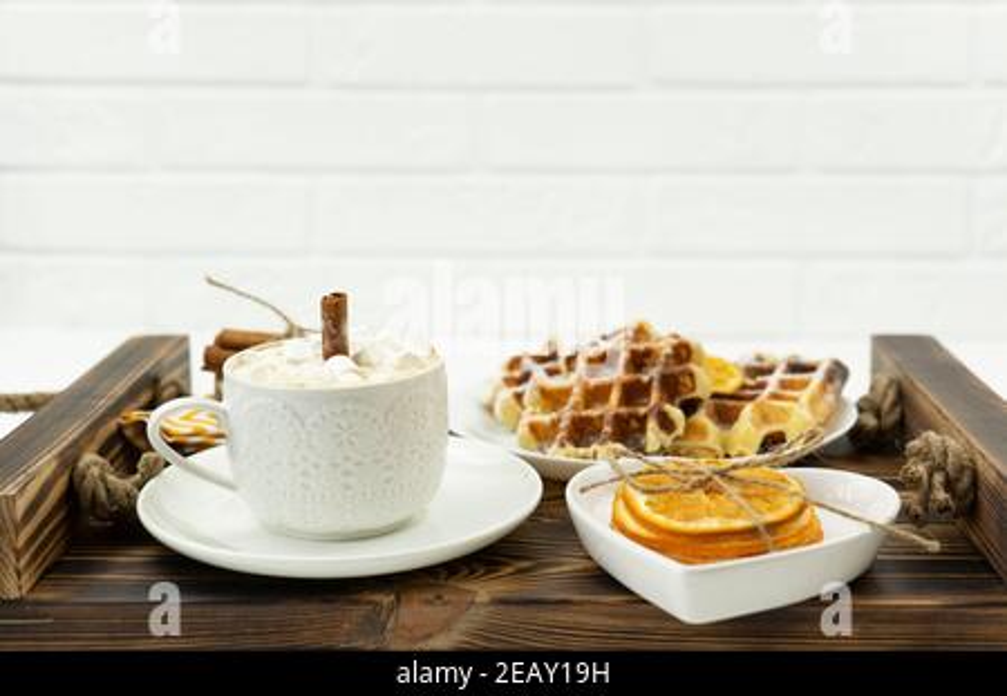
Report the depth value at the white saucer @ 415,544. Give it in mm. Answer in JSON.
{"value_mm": 833}
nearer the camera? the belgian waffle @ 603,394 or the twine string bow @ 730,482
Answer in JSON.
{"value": "twine string bow"}
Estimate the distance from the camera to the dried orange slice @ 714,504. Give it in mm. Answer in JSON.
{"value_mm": 815}
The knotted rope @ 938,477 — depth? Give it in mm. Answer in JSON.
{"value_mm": 873}
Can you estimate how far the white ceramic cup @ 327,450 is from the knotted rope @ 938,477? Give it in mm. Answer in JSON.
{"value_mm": 249}
